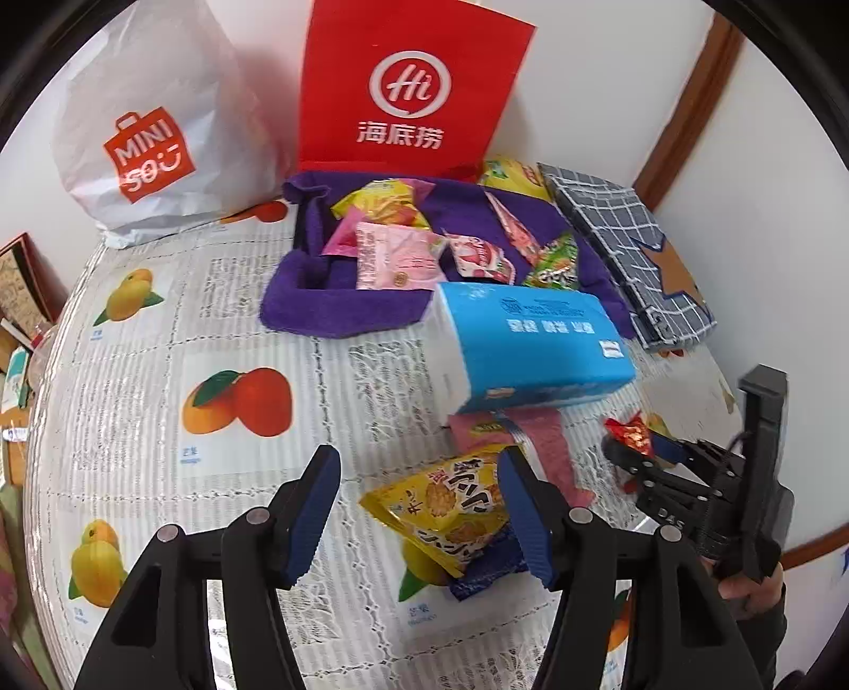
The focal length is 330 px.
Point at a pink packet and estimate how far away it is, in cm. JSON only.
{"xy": [399, 257], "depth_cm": 24.2}
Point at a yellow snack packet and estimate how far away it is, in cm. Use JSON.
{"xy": [449, 509], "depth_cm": 14.9}
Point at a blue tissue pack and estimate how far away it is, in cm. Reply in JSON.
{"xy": [499, 346], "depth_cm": 19.4}
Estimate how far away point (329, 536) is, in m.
0.168
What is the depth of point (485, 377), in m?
0.183
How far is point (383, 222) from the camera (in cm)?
26.1
